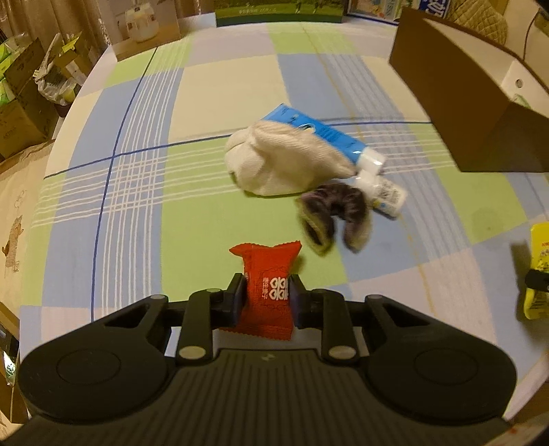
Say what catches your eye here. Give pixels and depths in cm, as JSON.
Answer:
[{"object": "small red packet", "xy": [266, 291], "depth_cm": 13.7}]

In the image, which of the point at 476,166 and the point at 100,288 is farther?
the point at 476,166

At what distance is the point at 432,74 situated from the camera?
0.823 feet

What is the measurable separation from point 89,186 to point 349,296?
289 mm

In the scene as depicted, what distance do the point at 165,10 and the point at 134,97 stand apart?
20.0 centimetres

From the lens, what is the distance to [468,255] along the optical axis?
0.20m

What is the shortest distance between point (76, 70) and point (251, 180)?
3.189 feet

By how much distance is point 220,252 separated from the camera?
0.674ft

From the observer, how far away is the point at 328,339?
6.8 cm

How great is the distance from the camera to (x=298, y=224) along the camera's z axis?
0.708 ft

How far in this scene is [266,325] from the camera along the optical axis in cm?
13.6

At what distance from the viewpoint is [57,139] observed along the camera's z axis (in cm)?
27.9

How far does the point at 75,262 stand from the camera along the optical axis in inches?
7.79

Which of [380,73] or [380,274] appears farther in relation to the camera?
[380,73]

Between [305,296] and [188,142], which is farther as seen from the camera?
[188,142]

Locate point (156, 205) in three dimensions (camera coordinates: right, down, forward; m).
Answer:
(-0.106, -0.012, 0.227)

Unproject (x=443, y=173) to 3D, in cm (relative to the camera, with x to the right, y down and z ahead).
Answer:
(20.3, -5.1, 24.3)
